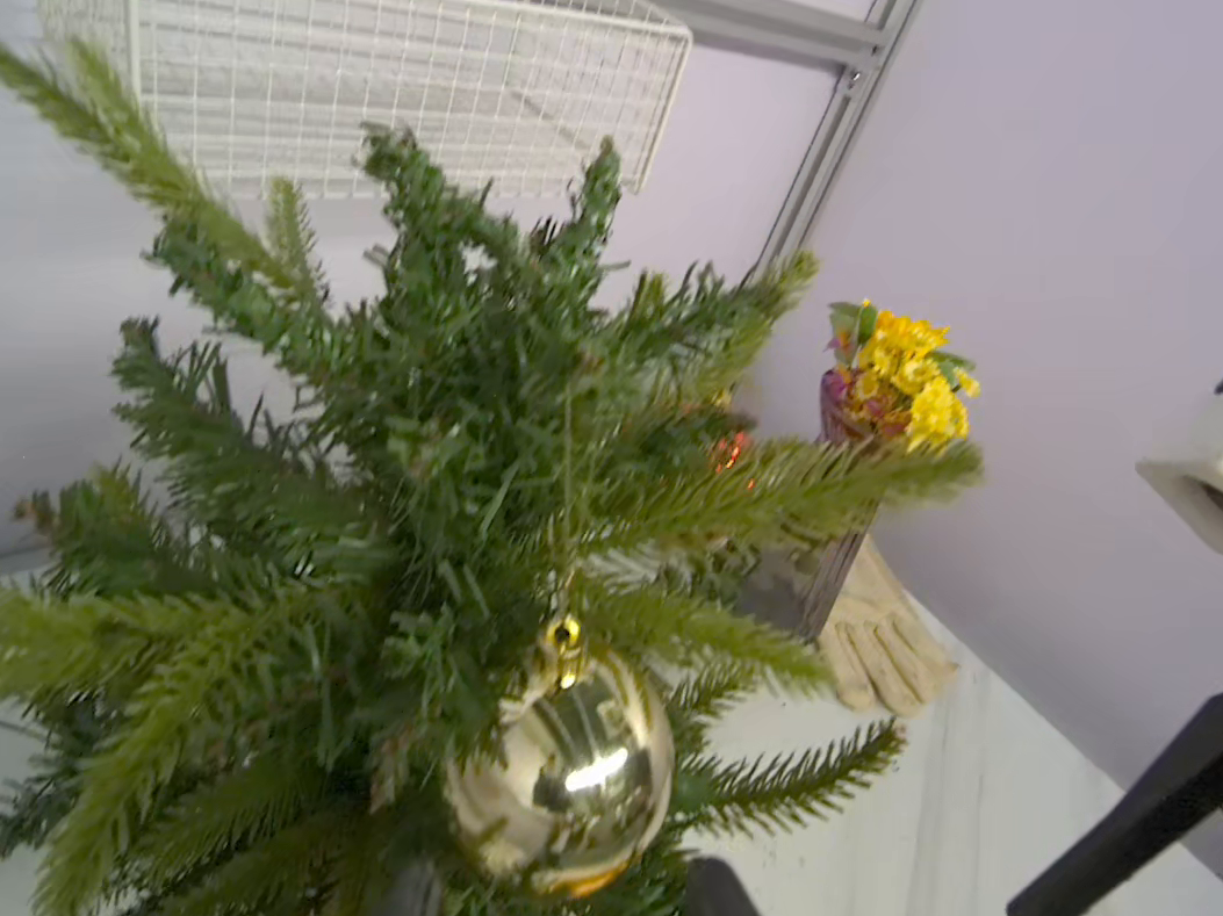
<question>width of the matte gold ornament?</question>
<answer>~4.5 cm</answer>
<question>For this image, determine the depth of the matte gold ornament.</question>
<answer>~17.5 cm</answer>
